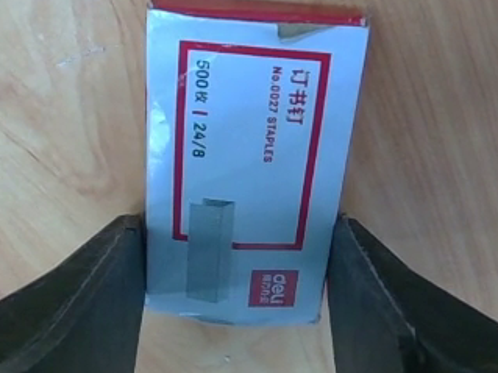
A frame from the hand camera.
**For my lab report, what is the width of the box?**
approx. 0.038 m

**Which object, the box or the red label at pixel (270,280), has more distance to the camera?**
the red label

